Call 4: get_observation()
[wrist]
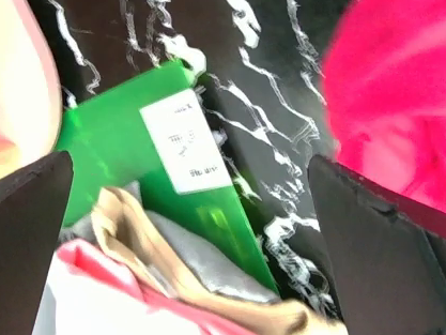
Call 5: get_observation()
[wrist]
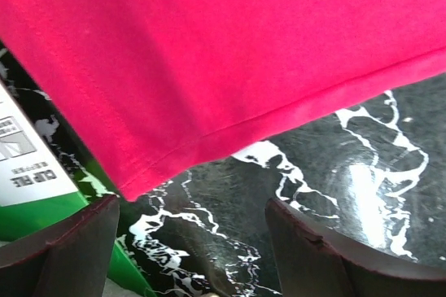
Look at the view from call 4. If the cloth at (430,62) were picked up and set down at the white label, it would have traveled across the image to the left.
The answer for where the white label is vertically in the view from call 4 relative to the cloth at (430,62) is down.
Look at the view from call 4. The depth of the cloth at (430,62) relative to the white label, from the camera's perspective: closer.
